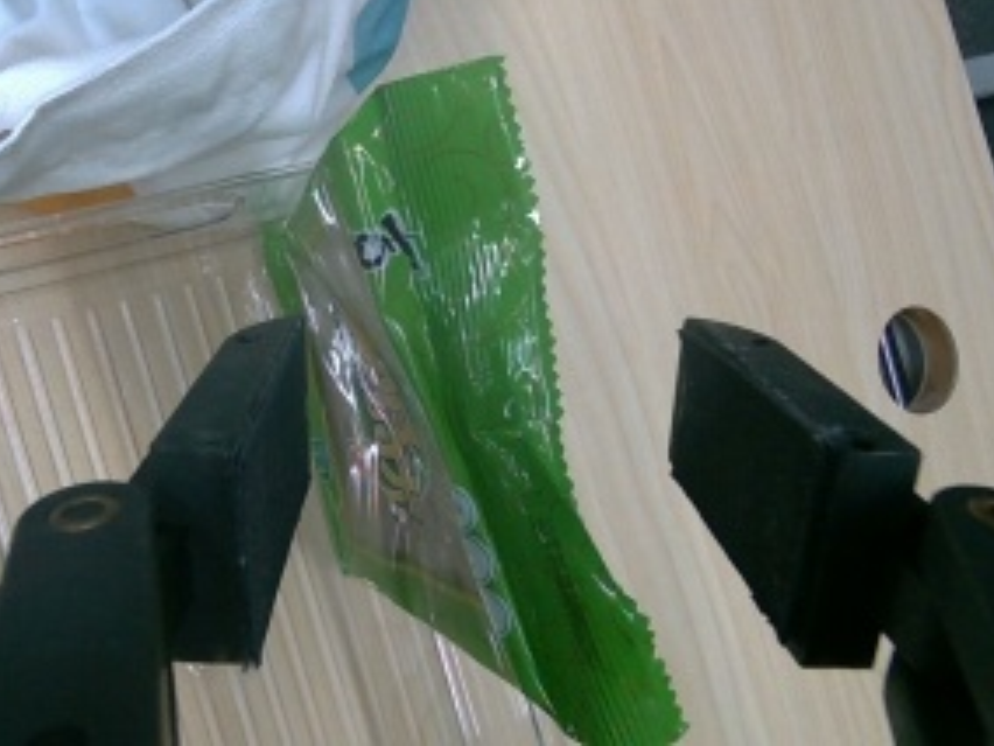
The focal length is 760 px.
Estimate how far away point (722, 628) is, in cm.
30.5
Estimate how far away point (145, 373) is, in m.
0.25
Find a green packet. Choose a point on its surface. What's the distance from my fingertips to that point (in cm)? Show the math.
Where the fingertips would meet: pixel (486, 369), depth: about 11.2 cm
Green packet: pixel (404, 250), depth: about 13.0 cm
Forward = object depth - fingertip depth = 13.0 - 11.2 = 1.8 cm
Right of the fingertips: about -1.3 cm
Down from the fingertips: about -1.9 cm
Straight-line distance = sqrt(forward^2 + right^2 + down^2) = sqrt(1.8^2 + (-1.3)^2 + (-1.9)^2) = 2.9 cm
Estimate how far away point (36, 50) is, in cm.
22.5
